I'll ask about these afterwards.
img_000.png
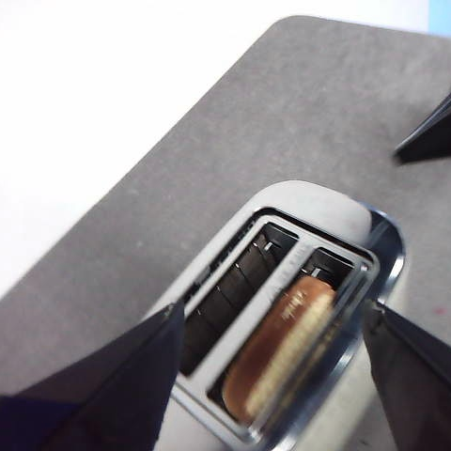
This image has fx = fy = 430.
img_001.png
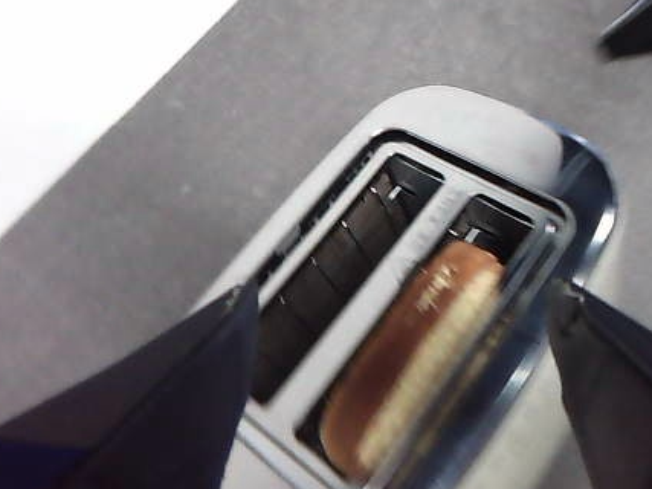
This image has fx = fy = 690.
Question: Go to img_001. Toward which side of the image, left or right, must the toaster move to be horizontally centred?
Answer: left

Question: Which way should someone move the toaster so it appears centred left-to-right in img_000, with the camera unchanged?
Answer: left

